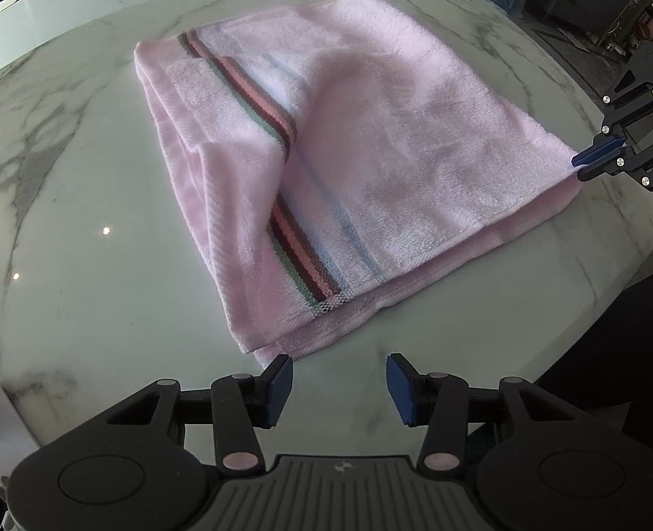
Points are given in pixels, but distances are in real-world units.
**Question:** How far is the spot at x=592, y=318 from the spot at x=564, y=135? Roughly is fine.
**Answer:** 9 in.

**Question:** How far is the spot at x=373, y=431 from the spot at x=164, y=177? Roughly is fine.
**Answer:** 8 in.

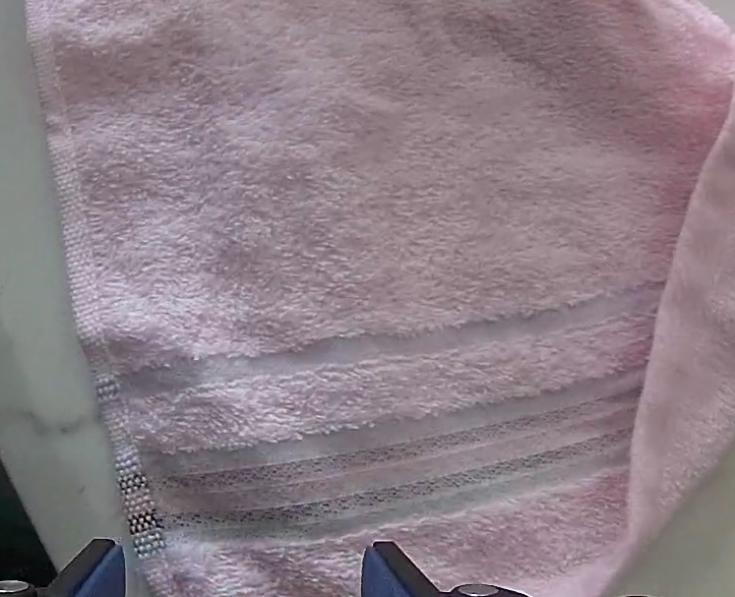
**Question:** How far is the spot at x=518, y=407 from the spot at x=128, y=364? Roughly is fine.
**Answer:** 4 in.

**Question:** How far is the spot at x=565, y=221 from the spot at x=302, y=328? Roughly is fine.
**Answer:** 3 in.

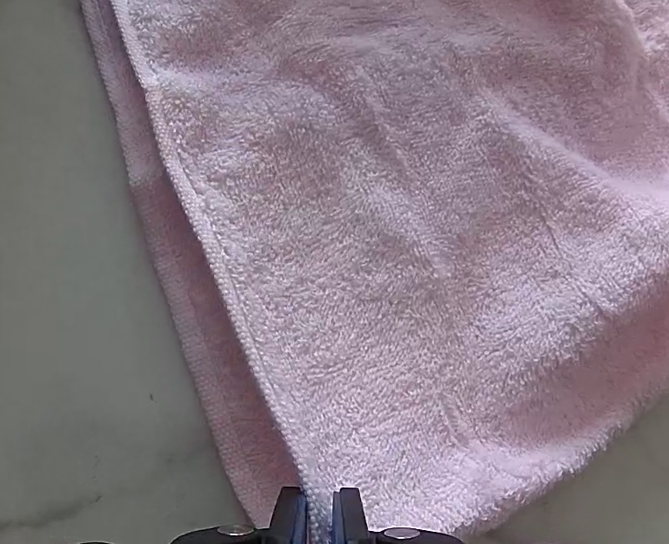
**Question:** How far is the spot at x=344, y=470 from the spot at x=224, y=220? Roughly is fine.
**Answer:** 3 in.

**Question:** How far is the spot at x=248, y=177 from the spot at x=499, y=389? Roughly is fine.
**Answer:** 4 in.

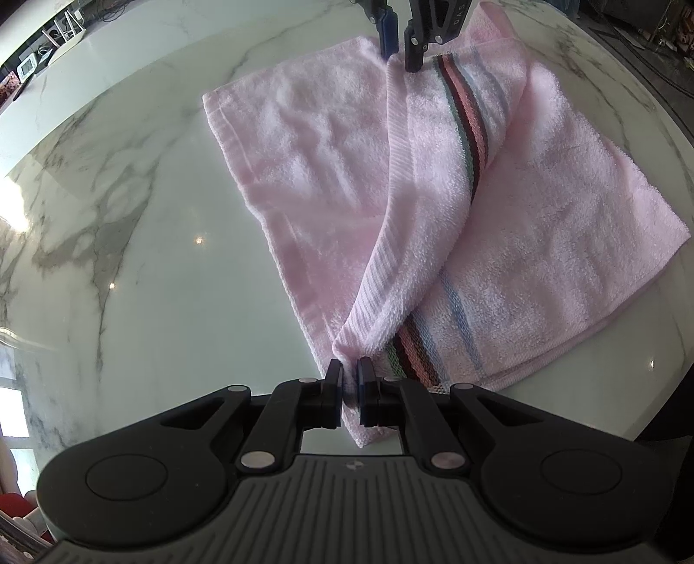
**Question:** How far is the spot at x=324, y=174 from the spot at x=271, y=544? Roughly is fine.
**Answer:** 8 in.

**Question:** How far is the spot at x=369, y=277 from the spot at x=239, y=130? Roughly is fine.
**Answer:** 7 in.

